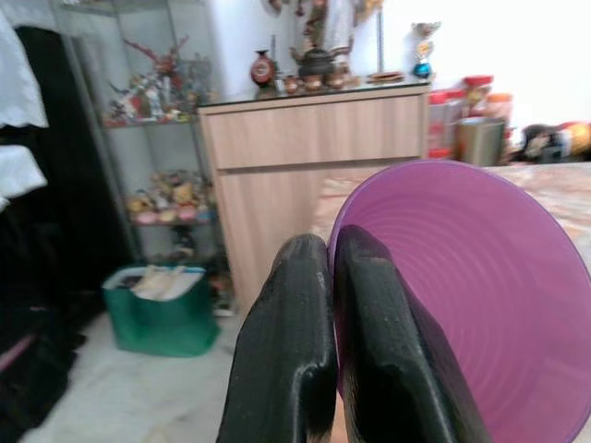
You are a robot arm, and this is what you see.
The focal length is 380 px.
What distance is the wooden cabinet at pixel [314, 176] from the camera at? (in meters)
0.974 m.
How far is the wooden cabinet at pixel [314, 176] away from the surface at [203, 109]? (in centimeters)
32.9 cm.
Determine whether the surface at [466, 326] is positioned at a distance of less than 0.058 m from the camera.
No.
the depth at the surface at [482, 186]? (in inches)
4.8 in.
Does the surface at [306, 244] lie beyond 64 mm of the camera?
Yes.
